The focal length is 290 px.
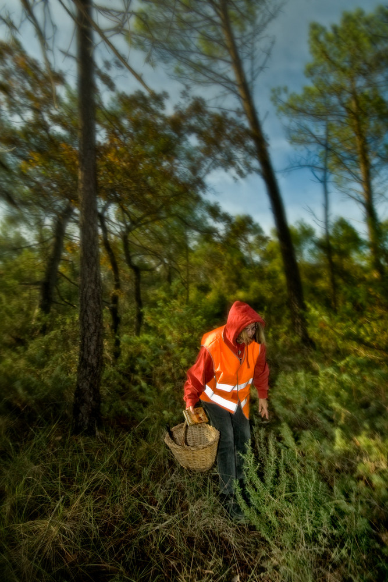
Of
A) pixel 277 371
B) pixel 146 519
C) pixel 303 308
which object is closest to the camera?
pixel 146 519

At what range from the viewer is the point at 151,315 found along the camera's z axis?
6359mm

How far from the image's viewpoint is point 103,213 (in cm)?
710

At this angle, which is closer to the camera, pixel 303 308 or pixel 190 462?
pixel 190 462

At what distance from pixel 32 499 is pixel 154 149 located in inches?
250

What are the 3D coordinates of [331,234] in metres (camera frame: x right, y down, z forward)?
(2.48, -1.02, 5.27)

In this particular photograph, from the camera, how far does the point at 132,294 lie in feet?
28.4

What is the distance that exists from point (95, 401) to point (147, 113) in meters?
5.91

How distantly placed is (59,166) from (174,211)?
8.91ft

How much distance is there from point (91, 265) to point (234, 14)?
20.9 ft

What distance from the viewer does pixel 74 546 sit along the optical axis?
2414 mm

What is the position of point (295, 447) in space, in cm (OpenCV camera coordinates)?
(91, 142, 265)

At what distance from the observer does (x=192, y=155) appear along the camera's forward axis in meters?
6.87

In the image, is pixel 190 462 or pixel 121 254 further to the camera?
pixel 121 254

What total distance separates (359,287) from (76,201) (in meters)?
5.89

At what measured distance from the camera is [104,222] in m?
7.24

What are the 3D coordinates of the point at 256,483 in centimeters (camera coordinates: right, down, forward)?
(51, 156, 237)

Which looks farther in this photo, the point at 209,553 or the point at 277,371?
the point at 277,371

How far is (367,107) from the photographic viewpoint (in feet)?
17.0

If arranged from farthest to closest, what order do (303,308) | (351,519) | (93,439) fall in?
(303,308) > (93,439) > (351,519)

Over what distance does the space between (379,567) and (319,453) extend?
89 centimetres

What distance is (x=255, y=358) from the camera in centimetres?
267

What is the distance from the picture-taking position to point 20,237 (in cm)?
775
